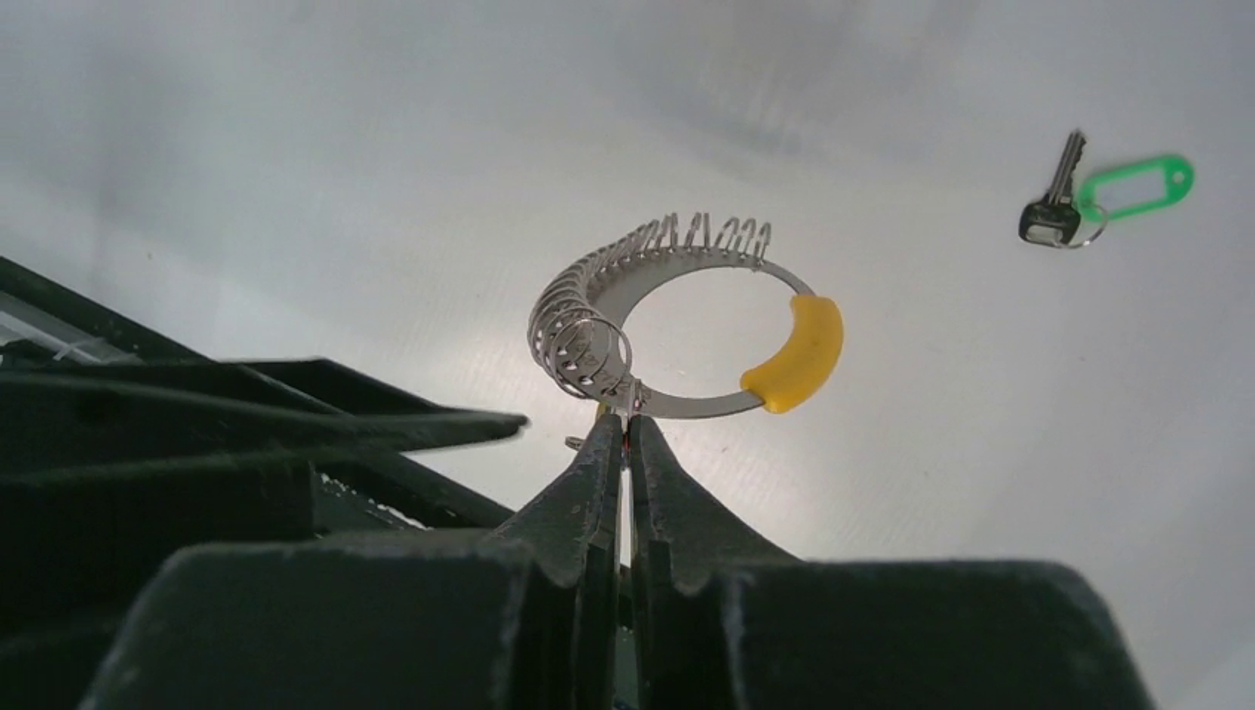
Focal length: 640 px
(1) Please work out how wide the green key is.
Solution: 0.9 in
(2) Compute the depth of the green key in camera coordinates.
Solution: 11.5 in
